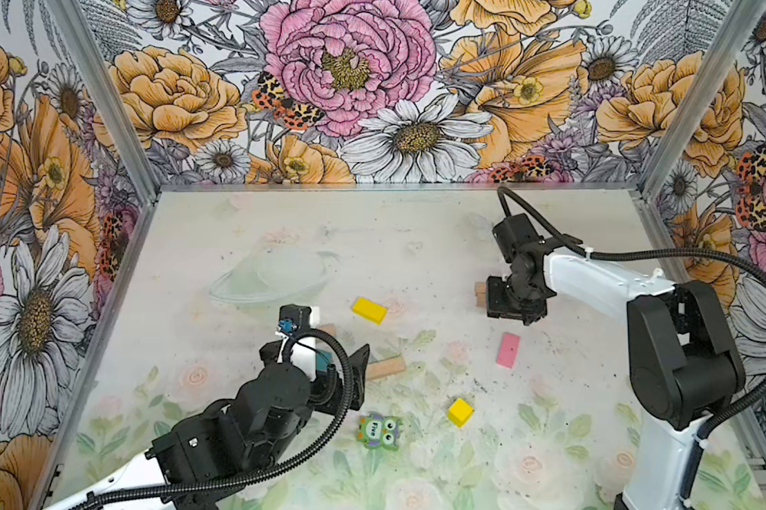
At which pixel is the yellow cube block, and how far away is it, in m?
(461, 411), 0.876 m
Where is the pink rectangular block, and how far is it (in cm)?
(507, 352), 96.4 cm
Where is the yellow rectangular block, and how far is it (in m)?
(362, 306), 1.027 m
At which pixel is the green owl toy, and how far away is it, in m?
(375, 430), 0.860 m
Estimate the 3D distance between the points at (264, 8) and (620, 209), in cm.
89.2
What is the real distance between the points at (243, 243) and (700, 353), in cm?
86.7
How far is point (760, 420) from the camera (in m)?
0.927
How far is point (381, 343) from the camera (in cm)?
97.9
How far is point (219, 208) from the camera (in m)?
1.220
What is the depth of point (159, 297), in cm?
104.9
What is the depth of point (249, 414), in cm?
52.1
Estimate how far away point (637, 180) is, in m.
1.273
